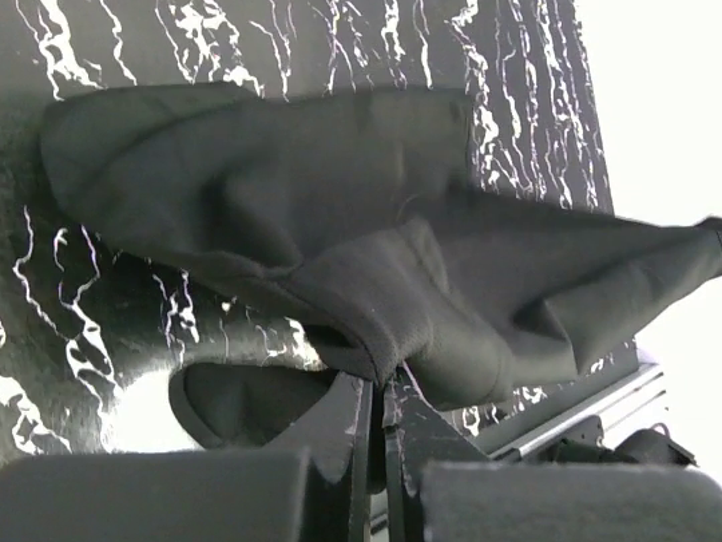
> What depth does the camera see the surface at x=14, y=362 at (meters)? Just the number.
0.342
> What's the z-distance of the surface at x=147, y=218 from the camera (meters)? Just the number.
0.349
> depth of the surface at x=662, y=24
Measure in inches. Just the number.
29.7
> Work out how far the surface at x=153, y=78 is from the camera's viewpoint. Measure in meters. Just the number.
0.413
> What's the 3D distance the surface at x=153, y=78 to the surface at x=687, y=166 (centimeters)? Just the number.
73.1
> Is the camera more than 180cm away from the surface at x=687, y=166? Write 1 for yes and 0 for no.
0
